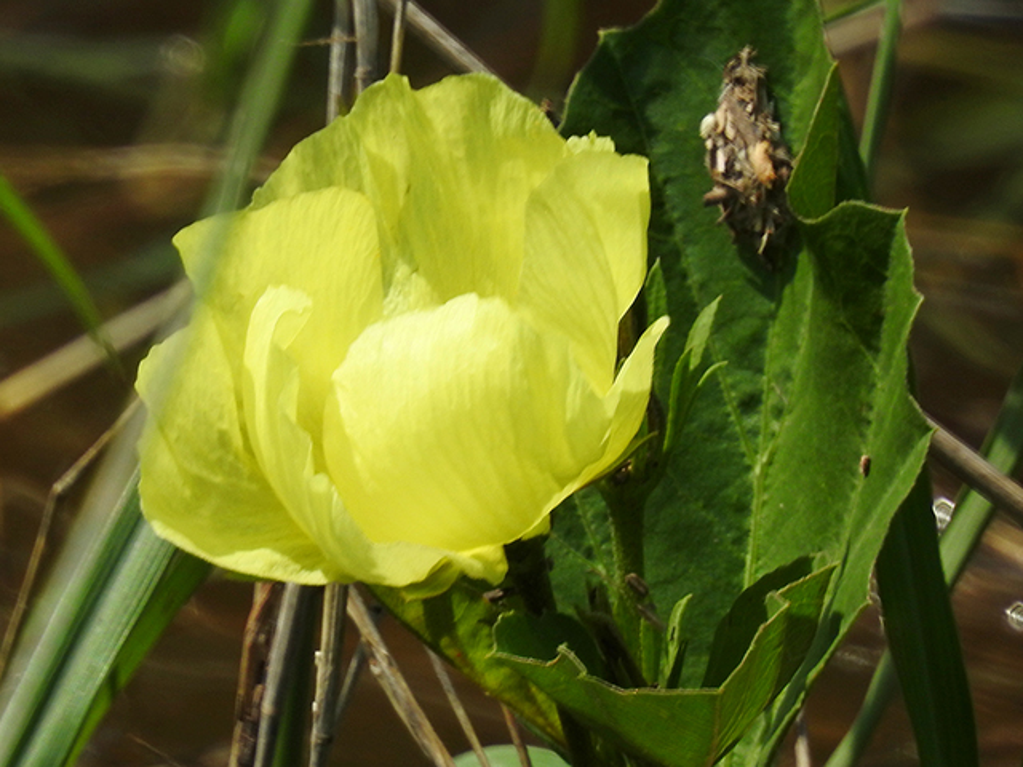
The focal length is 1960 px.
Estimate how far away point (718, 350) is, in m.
0.258
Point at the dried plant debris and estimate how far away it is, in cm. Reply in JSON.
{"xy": [747, 157], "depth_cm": 25.5}
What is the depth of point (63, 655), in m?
0.235
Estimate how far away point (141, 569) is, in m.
0.241
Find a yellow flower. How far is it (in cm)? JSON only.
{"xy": [402, 344], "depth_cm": 20.1}
